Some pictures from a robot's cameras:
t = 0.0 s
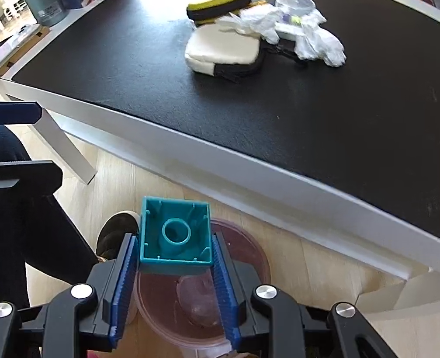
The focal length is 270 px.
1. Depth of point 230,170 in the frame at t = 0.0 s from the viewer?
22.0 cm.
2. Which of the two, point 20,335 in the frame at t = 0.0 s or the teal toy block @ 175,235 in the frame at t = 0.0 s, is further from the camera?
The teal toy block @ 175,235 in the frame at t = 0.0 s.
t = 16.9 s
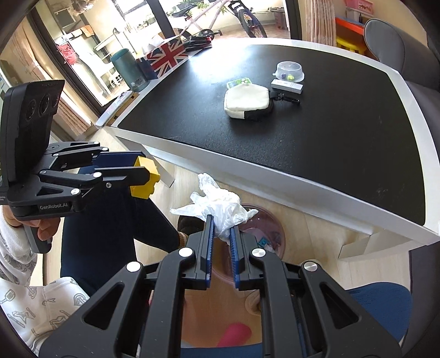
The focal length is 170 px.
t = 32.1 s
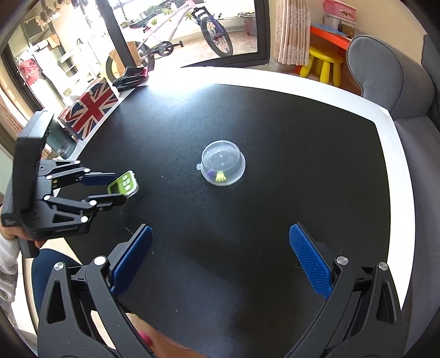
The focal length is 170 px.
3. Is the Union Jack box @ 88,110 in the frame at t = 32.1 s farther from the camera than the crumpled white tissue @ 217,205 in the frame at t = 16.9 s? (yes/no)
Yes.
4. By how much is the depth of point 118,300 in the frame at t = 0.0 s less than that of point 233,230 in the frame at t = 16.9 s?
2.8 cm.
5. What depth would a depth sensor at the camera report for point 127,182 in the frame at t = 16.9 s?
13.3 cm.
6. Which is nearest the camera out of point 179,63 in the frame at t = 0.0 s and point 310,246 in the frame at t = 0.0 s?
Point 179,63 in the frame at t = 0.0 s.
